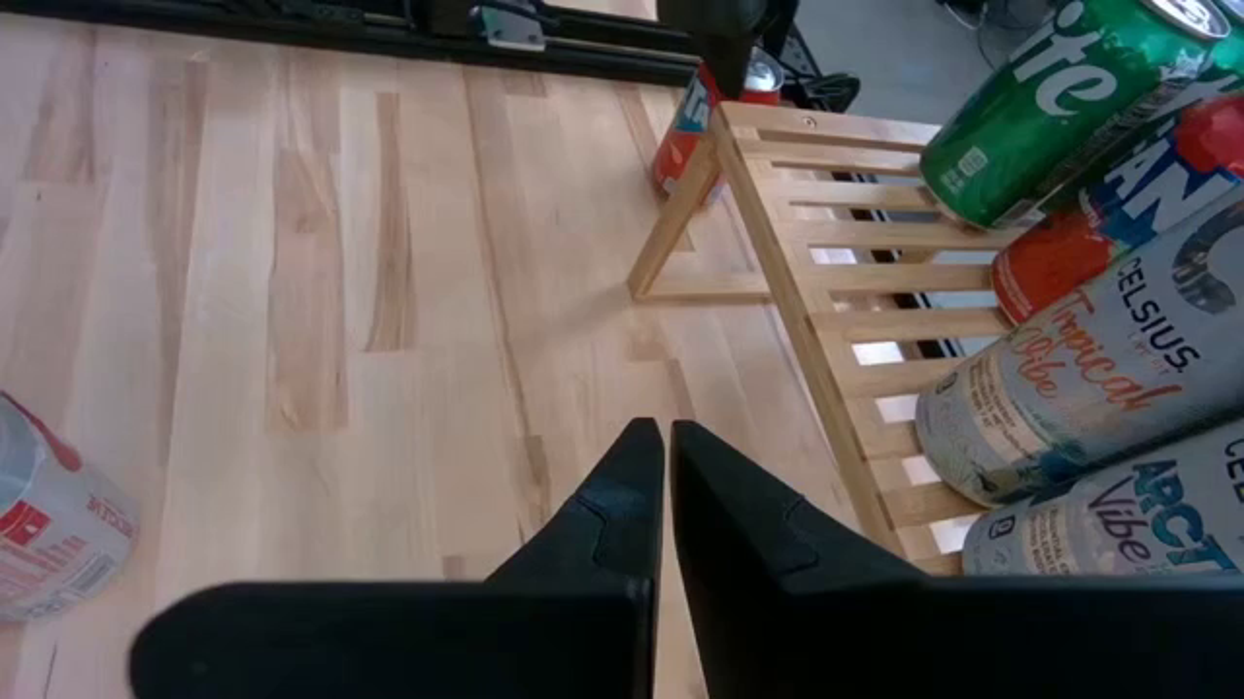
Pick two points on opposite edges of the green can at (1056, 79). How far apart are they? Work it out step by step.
Physical size ~ 6.2 cm
Opposite edges: (1025, 40), (1110, 146)
Size in the image = sqrt((1110 - 1025)**2 + (146 - 40)**2) = 136 px
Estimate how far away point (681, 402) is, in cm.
43.5
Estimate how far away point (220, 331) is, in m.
0.364
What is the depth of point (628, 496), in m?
0.076
